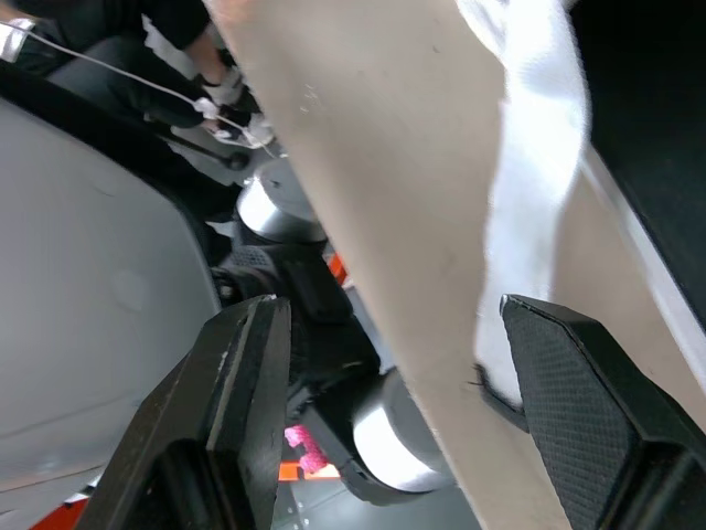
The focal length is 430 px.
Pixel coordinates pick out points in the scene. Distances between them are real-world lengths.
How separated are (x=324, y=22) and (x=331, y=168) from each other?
0.081 meters

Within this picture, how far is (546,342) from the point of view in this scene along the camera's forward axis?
8.2 cm

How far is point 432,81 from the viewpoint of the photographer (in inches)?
6.94

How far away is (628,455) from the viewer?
0.060 m

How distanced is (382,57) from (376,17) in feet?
0.075

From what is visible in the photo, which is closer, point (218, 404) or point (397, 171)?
point (218, 404)

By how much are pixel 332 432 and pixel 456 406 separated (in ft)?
0.537

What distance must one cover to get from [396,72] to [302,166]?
61mm

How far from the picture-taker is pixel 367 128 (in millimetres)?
192

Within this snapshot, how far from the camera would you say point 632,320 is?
124 mm

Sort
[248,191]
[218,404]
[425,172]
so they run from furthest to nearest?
[248,191]
[425,172]
[218,404]

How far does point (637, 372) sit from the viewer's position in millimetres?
67

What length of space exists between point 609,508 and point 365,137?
0.532ft

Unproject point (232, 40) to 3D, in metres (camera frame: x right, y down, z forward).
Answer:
(-0.075, -0.140, 0.264)

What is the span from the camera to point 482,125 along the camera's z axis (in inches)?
6.29

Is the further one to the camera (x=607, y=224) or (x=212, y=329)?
(x=607, y=224)

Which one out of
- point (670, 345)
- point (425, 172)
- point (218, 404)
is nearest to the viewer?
point (218, 404)

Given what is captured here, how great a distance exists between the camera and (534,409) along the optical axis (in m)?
0.089

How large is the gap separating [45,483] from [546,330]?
0.142 metres

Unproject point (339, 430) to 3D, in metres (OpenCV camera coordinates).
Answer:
(-0.010, 0.110, 0.292)

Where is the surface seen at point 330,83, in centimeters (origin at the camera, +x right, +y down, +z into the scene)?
(-1.1, -8.9, 20.9)

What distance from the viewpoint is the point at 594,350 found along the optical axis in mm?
70

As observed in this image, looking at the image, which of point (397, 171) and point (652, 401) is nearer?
point (652, 401)
